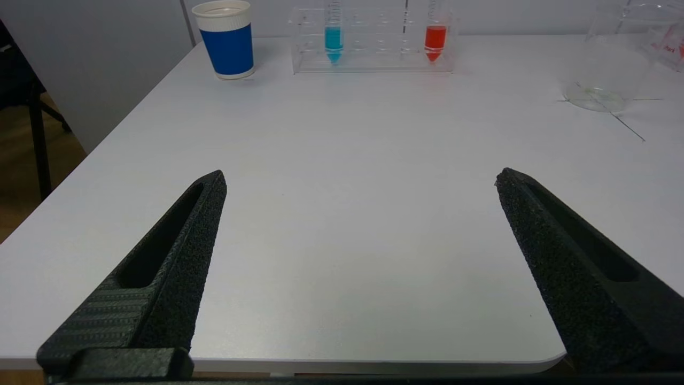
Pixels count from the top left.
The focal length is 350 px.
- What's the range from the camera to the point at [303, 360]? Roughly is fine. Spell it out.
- two hundred seven millimetres
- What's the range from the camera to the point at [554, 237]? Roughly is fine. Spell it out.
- eighty-nine millimetres
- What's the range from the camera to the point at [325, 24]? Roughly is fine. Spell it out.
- five hundred seventy-one millimetres
